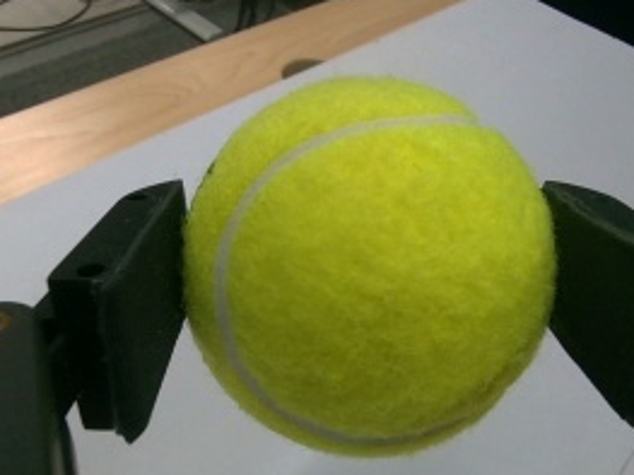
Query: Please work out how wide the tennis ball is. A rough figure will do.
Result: 65 millimetres
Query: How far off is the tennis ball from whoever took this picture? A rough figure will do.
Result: 78 millimetres
